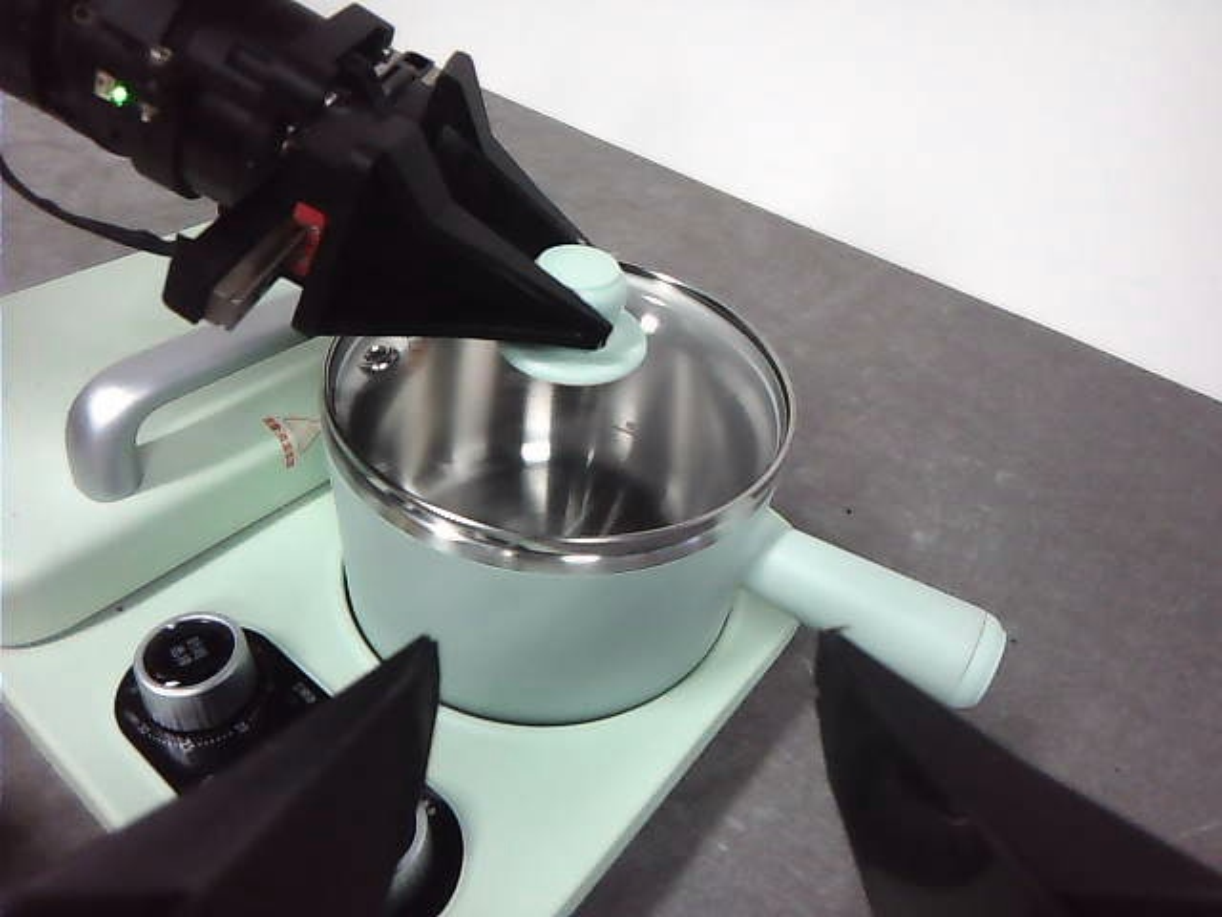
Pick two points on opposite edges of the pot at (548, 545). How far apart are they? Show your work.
True size ≈ 15.4 cm
Opposite edges: (653, 274), (670, 684)
Apparent size = √((670 - 653)² + (684 - 274)²) = 410 px
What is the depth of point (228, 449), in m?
0.326
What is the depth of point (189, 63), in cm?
21.6
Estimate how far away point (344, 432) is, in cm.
26.4
